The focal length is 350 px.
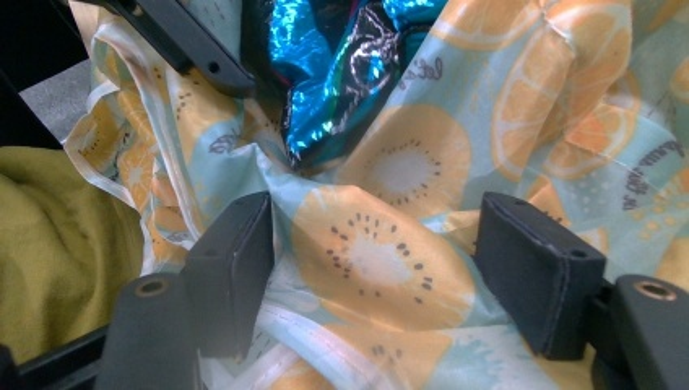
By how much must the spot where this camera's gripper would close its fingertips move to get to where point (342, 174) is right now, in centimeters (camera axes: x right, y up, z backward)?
(-0.9, 1.3, -0.1)

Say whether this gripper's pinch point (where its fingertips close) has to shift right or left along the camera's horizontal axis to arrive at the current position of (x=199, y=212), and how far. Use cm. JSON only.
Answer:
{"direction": "left", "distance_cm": 4.7}

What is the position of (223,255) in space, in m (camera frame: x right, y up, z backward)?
(-0.023, -0.012, -0.066)

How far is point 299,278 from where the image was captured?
3.60 inches

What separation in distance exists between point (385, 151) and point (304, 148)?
0.027 metres

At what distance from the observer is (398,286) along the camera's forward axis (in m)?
0.080

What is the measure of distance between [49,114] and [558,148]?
1.609 m

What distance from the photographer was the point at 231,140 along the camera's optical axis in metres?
0.091

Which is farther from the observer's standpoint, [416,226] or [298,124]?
[298,124]

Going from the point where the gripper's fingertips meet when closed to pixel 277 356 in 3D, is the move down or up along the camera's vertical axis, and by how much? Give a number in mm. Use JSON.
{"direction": "down", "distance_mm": 30}

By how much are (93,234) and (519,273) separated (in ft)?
0.954

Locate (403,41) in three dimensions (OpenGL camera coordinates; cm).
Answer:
(1.9, 4.8, -10.9)

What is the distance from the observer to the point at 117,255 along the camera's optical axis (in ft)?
0.836

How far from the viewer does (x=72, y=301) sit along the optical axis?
0.220m

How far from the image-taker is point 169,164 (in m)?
0.093

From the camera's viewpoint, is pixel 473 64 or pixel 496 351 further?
pixel 473 64

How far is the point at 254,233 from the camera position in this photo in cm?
7.8

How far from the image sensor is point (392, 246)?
81 mm

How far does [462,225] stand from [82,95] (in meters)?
1.566

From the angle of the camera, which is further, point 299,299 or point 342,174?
point 342,174

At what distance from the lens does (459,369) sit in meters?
0.070

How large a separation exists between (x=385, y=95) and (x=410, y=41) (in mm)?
19

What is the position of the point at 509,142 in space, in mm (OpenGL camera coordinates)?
(43, 13, -91)

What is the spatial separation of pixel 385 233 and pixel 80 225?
11.15 inches

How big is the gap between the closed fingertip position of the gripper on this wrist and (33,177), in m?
0.332
